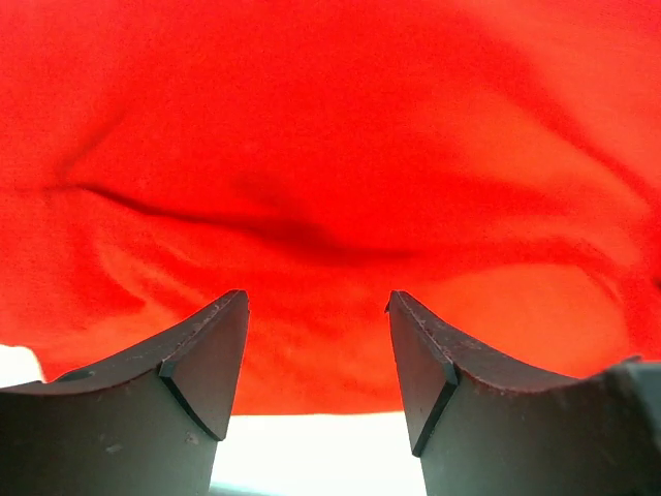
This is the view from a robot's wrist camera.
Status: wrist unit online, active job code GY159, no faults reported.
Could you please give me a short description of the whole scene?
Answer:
A bright red piece of fabric, loosely wrinkled, fills most of the view. Below it is a bright white surface, and dark gripper fingers reach in from the lower corners.
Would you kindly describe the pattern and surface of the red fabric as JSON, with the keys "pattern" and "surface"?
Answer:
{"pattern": "plain", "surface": "soft with creases and folds"}
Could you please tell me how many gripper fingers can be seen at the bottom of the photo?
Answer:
Two fingers
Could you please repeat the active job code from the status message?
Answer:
GY159
how about the spot located at (331, 155), is it farther than 10 inches from the camera
Reply YES or NO.
Answer:
NO
the spot at pixel (383, 28) or the spot at pixel (256, 259) nearer to camera
Answer:
The spot at pixel (383, 28)
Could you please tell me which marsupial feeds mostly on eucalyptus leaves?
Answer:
The koala
